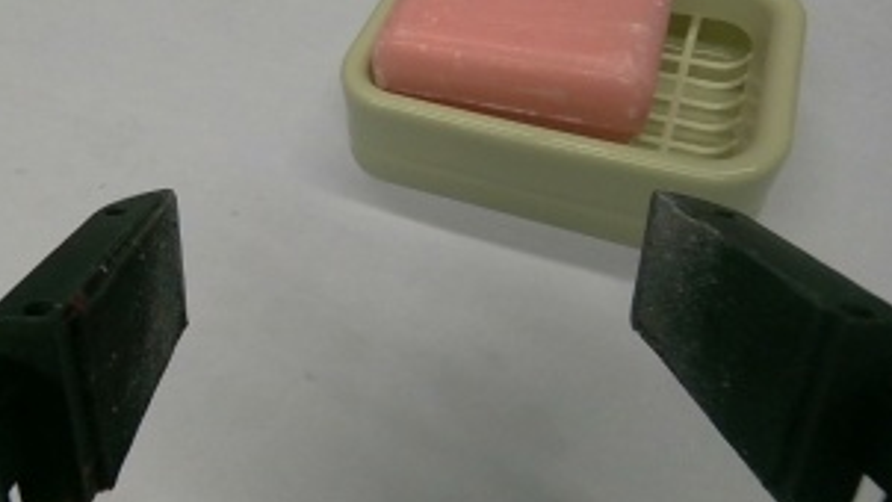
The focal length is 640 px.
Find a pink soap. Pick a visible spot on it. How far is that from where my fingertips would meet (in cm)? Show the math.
Where the fingertips would meet: at (407, 243), depth ≈ 11.2 cm
Pink soap: at (524, 33), depth ≈ 17.1 cm
Forward = object depth - fingertip depth = 17.1 - 11.2 = 5.9 cm
Right of the fingertips ≈ 3.6 cm
Down from the fingertips ≈ -5.2 cm
Total distance = √(forward² + right² + down²) = √(5.9² + 3.6² + (-5.2)²) = 8.6 cm
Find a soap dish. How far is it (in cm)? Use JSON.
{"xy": [571, 181], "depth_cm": 17.1}
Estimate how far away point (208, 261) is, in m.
0.201
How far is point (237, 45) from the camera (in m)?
0.258
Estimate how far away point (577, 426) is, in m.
0.156
